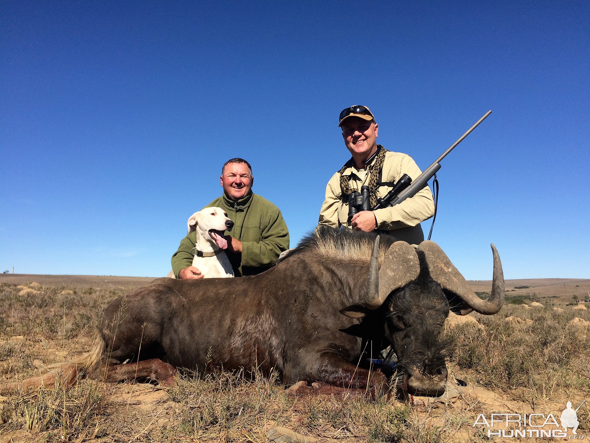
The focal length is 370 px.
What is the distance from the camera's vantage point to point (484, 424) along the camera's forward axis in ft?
9.87

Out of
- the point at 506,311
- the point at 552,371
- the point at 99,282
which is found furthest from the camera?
the point at 99,282

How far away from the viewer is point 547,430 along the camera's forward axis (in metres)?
2.90

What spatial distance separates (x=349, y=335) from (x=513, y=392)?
1798mm

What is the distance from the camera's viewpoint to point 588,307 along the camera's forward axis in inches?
494

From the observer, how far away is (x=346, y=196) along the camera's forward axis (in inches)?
245

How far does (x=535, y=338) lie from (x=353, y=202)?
3.50 m

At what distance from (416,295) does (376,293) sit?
42 cm

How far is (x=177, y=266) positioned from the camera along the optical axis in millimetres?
6242

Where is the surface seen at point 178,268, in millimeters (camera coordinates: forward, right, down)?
(6195, -1956, 792)

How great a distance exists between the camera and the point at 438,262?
3.57 m

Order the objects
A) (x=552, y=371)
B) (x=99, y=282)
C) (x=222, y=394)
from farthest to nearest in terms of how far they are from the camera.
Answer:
(x=99, y=282) → (x=552, y=371) → (x=222, y=394)

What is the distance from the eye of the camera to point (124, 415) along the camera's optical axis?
3.03 meters

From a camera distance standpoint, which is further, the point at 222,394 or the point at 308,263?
the point at 308,263

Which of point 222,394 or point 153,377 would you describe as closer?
point 222,394

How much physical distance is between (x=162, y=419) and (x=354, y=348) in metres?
1.85

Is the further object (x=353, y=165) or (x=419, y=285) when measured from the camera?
(x=353, y=165)

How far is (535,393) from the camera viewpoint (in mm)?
3559

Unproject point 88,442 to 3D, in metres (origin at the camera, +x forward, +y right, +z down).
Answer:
(2.55, -1.42, 1.52)

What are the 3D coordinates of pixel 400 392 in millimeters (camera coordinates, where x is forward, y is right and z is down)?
(3266, 930, 1513)

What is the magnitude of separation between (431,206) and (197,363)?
378cm

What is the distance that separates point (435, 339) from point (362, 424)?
3.02 ft

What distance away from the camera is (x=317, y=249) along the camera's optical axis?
450 centimetres
